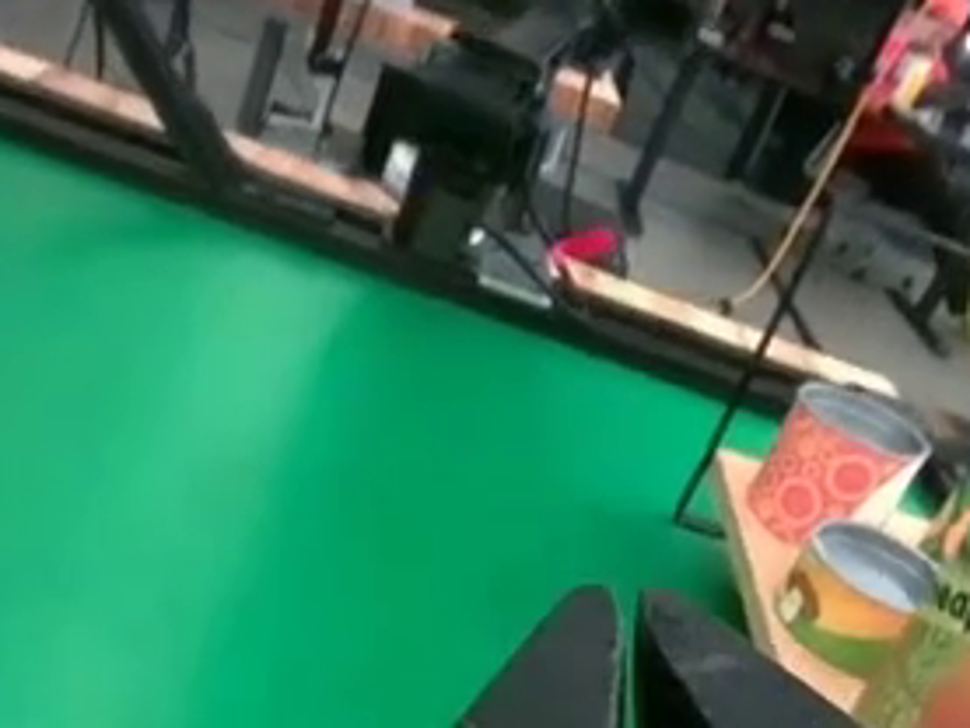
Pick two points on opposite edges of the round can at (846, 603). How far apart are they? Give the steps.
Real size ≈ 5.5 cm
Endpoints: (813, 653), (891, 537)
Size in pixels = √((891 − 813)² + (653 − 537)²) = 140 px
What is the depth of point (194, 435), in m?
0.518
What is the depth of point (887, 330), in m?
4.580
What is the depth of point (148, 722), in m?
0.362
